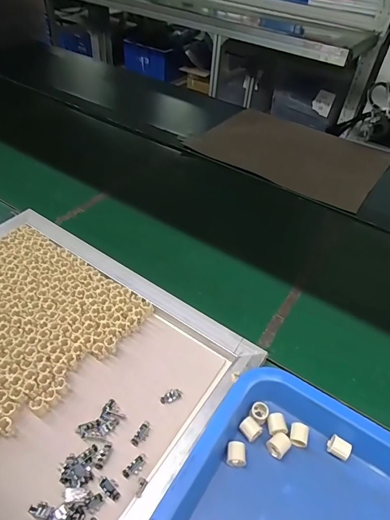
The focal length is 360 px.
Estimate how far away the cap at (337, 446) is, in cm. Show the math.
Opposite edges: (327, 440), (350, 455)
Real span ≈ 2.9 cm
Apparent span = √((350 - 327)² + (455 - 440)²) = 27 px
Depth = focal length · real span / apparent span = 360 · 2.9 / 27 = 38.7 cm
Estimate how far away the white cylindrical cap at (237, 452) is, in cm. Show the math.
Opposite edges: (236, 440), (236, 467)
Real span ≈ 2.8 cm
Apparent span = 467 - 440 = 27 px
Depth = focal length · real span / apparent span = 360 · 2.8 / 27 = 37.3 cm
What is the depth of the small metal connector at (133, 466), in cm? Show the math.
Opposite edges: (124, 477), (144, 458)
Real span ≈ 2.8 cm
Apparent span = √((144 - 124)² + (477 - 458)²) = 28 px
Depth = focal length · real span / apparent span = 360 · 2.8 / 28 = 36.0 cm
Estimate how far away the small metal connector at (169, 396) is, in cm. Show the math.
Opposite edges: (162, 404), (180, 390)
Real span ≈ 2.6 cm
Apparent span = √((180 - 162)² + (404 - 390)²) = 23 px
Depth = focal length · real span / apparent span = 360 · 2.6 / 23 = 40.7 cm
